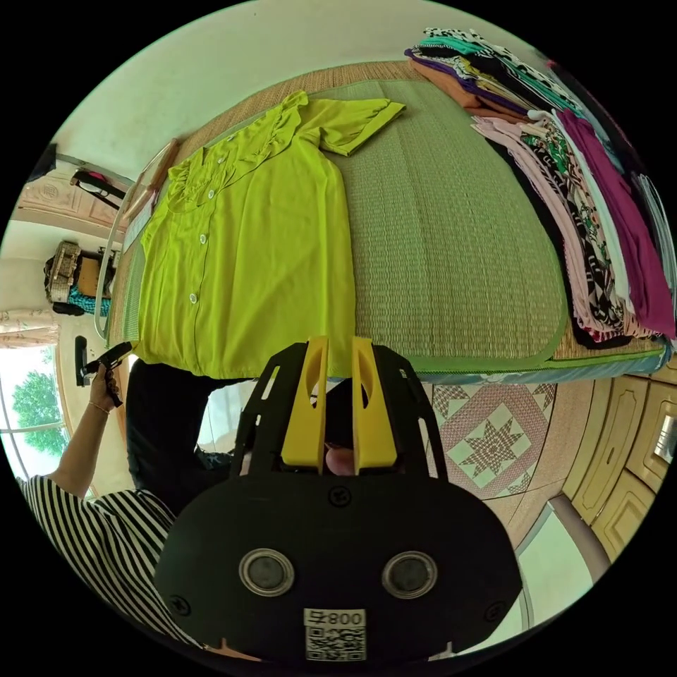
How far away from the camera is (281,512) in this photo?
0.040 meters

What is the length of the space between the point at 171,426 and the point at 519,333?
2.629 ft

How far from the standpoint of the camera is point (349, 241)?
0.944 ft

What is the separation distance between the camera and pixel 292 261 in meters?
0.314

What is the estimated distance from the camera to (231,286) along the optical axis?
351mm

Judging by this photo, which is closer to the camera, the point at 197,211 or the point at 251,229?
the point at 251,229

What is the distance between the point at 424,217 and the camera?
0.843 feet

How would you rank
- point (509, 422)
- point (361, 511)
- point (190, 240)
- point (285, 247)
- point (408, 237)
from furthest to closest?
point (509, 422), point (190, 240), point (285, 247), point (408, 237), point (361, 511)

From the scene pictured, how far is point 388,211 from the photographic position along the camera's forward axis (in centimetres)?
27.6

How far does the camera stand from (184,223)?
1.430 ft

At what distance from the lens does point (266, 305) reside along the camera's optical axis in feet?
1.061

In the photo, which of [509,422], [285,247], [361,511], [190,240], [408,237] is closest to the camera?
[361,511]

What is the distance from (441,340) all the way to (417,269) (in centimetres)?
10.5

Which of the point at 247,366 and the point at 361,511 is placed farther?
the point at 247,366

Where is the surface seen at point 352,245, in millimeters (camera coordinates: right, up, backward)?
(17, 157, -292)

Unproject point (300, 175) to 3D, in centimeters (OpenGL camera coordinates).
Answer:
(-8.4, 34.8, -32.0)

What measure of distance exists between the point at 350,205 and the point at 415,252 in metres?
0.143

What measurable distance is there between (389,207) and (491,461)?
123.2 centimetres

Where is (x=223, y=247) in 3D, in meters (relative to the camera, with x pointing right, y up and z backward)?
(-0.256, 0.210, -0.359)

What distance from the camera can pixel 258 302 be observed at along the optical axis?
32.8 centimetres

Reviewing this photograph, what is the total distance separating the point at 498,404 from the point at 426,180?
1007 mm

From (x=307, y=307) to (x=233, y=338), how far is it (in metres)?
0.166

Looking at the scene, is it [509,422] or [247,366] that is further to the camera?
[509,422]
